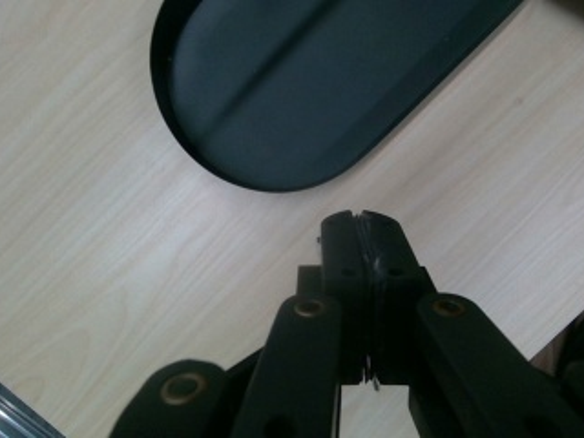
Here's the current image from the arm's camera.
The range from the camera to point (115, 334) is 30 cm.
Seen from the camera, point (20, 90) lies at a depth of 28 cm.
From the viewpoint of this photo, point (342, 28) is 26 cm away.
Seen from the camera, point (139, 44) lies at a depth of 27 cm.
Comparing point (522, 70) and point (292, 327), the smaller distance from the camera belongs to point (292, 327).
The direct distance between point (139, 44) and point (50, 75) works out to 6 cm.
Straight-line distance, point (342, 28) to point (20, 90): 22 cm.
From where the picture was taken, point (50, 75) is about 27 cm away.
